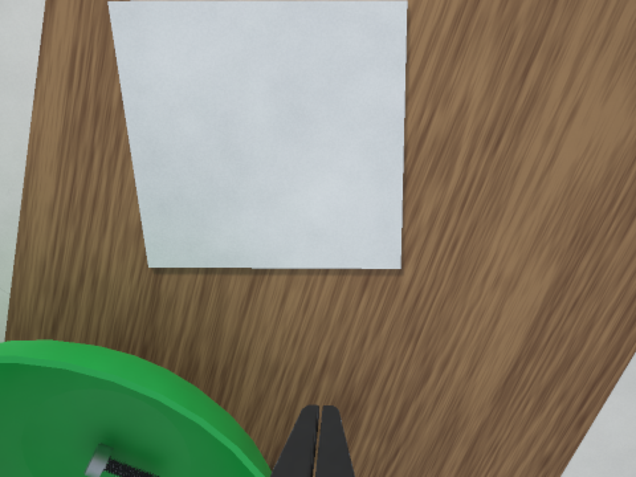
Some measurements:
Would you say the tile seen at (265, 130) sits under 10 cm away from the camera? No.
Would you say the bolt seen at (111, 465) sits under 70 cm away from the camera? Yes.
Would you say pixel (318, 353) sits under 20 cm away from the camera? No.
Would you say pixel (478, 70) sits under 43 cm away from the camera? Yes.
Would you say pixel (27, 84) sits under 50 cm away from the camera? Yes.
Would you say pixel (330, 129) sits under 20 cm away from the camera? No.
